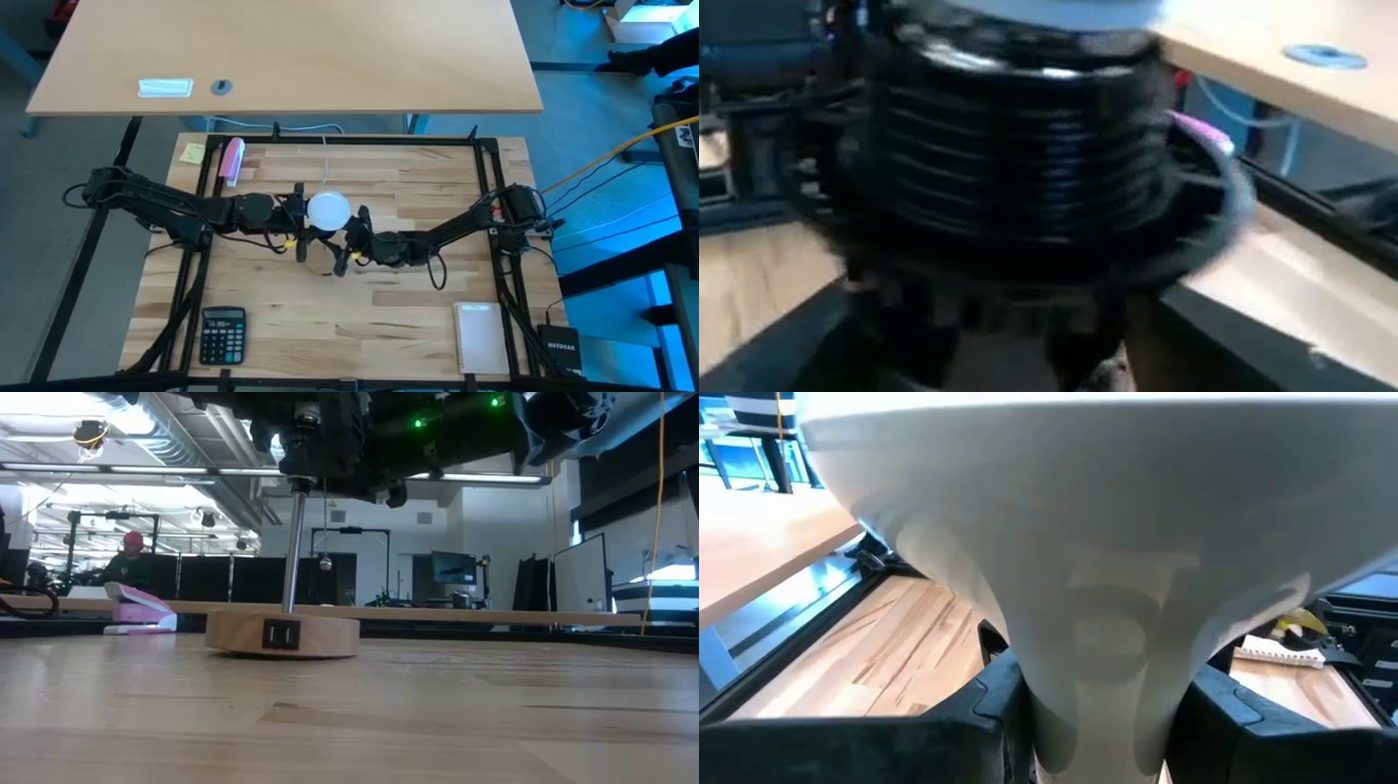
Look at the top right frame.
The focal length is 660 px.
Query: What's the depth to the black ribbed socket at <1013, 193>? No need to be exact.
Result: I'd say 7 cm.
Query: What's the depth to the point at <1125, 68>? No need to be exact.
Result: I'd say 7 cm.
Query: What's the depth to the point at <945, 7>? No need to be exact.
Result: I'd say 7 cm.
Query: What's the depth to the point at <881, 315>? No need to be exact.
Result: I'd say 8 cm.
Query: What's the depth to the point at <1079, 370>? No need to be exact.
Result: I'd say 9 cm.
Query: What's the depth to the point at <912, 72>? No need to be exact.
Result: I'd say 7 cm.
